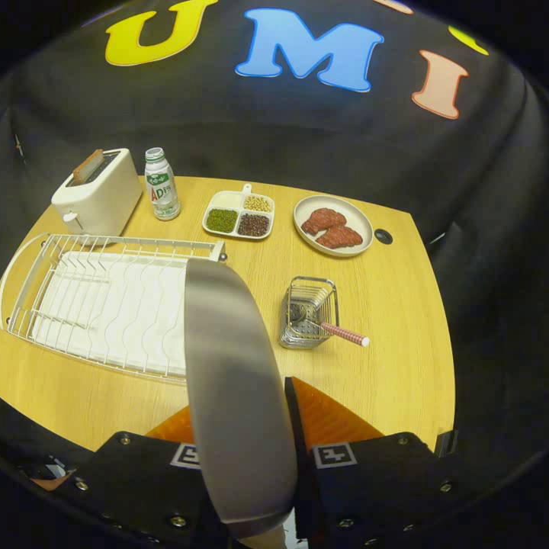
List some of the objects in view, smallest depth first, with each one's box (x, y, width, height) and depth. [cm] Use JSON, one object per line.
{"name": "bread slice", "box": [73, 149, 31, 36], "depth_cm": 35.2}
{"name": "white toaster", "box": [52, 149, 91, 87], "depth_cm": 37.1}
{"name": "white bottle", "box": [145, 147, 36, 73], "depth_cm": 43.0}
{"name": "wire mesh basket", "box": [279, 276, 60, 72], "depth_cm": 44.5}
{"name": "white divided plate", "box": [203, 184, 72, 55], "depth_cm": 57.5}
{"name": "white divided plate", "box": [294, 195, 80, 62], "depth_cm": 60.2}

